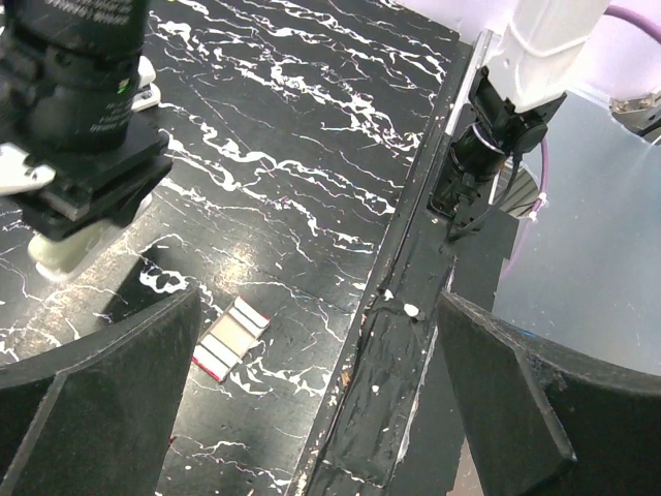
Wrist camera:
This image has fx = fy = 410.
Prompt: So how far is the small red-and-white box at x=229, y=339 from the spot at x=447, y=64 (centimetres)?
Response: 51.3

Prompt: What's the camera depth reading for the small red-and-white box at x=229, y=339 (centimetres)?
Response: 36.6

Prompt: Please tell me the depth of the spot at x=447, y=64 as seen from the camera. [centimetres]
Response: 60.7

